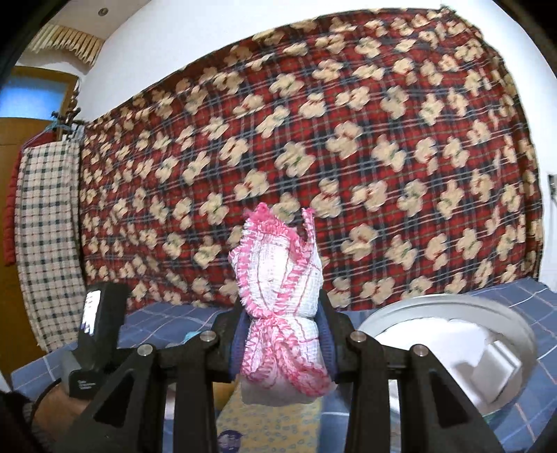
What depth does the camera see point (239, 213) at?
A) 0.456 m
B) 0.214 m
C) 0.047 m
D) 0.101 m
A) 0.456 m
Point (376, 194) is how far from the camera?
A) 0.610 m
B) 0.392 m
B) 0.392 m
I'd like the distance from the camera to point (268, 103).
A) 0.429 m
B) 0.131 m
C) 0.775 m
D) 0.237 m
A) 0.429 m
Is distance camera to point (143, 248) smaller than 0.3 m?
A) Yes
B) No
B) No
Point (155, 125): more than 0.2 m from the lens or not?
A) No
B) Yes
B) Yes
Who's closer to the camera, point (402, 150) or point (131, 164)?
A) point (402, 150)
B) point (131, 164)
A) point (402, 150)
How much distance lies between point (376, 194) and point (268, 103), point to point?
A) 0.174 m
B) 0.321 m
B) 0.321 m
I want to know how far point (143, 248) is from point (402, 150).
A) 0.286 m
B) 0.736 m
C) 0.179 m
D) 0.459 m
B) 0.736 m
